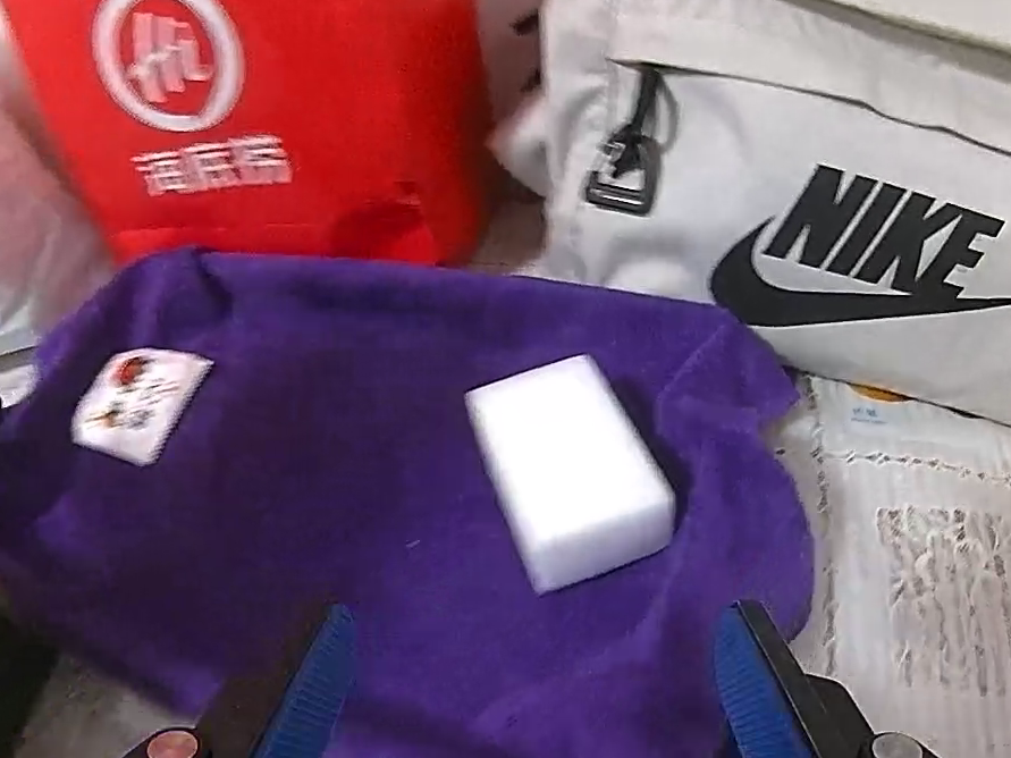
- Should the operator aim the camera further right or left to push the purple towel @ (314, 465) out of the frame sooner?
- right
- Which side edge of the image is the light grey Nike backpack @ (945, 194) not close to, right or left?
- left
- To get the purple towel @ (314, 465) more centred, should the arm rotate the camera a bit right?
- no
